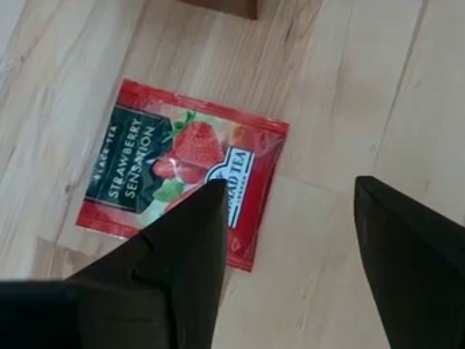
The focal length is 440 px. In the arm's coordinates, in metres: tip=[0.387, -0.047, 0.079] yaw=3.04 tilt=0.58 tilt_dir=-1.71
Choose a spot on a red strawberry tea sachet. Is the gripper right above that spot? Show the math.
Red strawberry tea sachet: at (180, 141)
Going straight down, the gripper lands at: (273, 210)
Error right in the picture ≈ -0.040 m
Error up in the picture ≈ 0.029 m
Picture right, in the arm's axes = (cos(yaw), sin(yaw)) = (cos(3.04), sin(3.04)) = (-0.995, 0.101)
Picture up, in the arm's axes = (-sin(yaw), cos(yaw)) = (-0.101, -0.995)
Move = error right × picture right + error up × picture up = -0.040 × (-0.995, 0.101) + 0.029 × (-0.101, -0.995) = (0.037, -0.033) m
New position = tip + move = (0.387, -0.047) + (0.037, -0.033) = (0.424, -0.080) m
Length of the move = √(0.037² + (-0.033)²) = 0.050 m
Lined up (within 0.02 m)? 0.050 ≥ 0.02, so no
